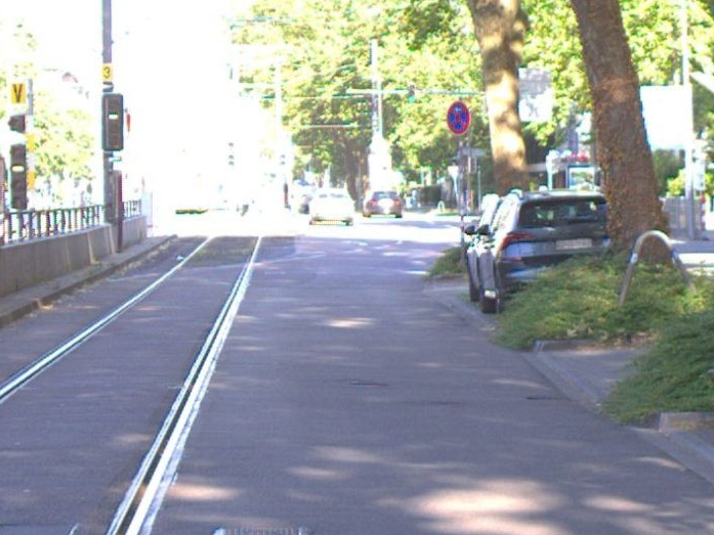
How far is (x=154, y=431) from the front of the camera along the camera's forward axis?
71.1 feet

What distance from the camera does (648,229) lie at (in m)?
38.8

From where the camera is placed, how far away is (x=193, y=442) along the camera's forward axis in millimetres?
21161

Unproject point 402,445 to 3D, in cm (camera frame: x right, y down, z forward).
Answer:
(27, 105, 2087)

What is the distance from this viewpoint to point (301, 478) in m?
18.3

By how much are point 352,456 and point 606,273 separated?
50.2ft

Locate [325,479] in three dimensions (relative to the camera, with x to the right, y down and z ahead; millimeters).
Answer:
(-168, 1097, 18347)

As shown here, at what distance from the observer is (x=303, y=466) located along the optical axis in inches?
756

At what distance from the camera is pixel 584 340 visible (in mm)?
33264

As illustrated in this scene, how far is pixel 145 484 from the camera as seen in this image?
17836 millimetres

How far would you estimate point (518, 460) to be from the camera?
19.8 meters

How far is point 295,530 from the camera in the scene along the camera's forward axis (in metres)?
15.5

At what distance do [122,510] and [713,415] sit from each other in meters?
6.95

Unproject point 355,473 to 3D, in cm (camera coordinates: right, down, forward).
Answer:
(-1, 109, 1877)
